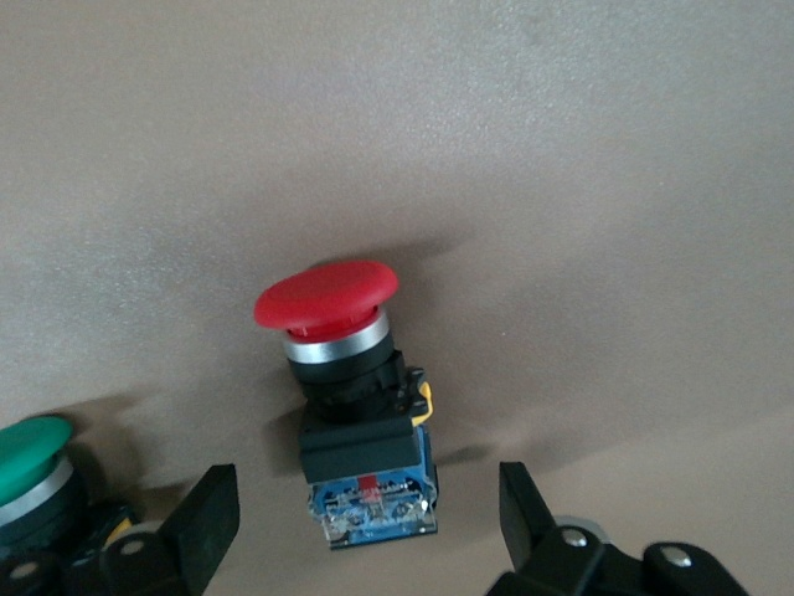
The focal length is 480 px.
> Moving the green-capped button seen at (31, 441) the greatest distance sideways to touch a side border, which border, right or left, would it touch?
Right.
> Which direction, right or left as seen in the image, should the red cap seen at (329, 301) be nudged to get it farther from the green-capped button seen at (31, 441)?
Right.
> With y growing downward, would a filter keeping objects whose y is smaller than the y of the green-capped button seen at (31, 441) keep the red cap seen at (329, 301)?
Yes.
